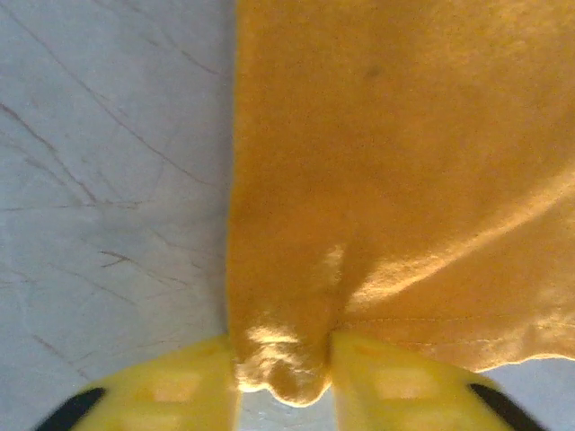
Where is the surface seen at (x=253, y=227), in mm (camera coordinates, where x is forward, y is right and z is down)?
(76, -6, 2)

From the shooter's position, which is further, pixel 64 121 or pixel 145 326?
pixel 145 326

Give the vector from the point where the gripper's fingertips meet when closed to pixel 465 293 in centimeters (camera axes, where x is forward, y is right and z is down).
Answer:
(0.1, 4.9, -1.5)

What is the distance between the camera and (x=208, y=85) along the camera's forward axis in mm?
63

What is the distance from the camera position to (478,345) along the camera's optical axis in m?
0.103

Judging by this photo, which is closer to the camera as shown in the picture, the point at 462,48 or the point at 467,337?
the point at 462,48

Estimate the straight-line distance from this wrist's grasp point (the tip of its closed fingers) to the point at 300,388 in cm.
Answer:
1.3

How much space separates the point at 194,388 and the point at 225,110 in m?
0.053

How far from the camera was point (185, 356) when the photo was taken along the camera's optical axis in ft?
0.248

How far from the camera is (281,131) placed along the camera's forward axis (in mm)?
68

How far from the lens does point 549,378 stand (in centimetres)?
12.8

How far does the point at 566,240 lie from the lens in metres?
0.092

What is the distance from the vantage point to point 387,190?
0.076 metres

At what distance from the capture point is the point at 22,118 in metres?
0.060

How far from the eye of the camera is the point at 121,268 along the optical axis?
77 mm

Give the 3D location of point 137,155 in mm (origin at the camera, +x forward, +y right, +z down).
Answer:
(67, -28, -12)

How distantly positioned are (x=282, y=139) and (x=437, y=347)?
75 millimetres

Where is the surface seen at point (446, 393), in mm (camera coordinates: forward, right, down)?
(61, 28, 31)

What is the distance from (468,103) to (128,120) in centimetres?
6.7

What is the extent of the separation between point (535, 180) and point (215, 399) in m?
0.083

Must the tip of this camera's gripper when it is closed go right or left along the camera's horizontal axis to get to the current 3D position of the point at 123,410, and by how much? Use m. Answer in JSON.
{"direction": "left", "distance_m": 0.027}

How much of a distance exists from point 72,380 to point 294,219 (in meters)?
0.070

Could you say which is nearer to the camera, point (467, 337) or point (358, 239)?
point (358, 239)

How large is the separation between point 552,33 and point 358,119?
41mm

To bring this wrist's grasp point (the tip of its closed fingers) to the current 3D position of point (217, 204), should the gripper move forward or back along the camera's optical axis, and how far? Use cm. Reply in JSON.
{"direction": "back", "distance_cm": 1.9}
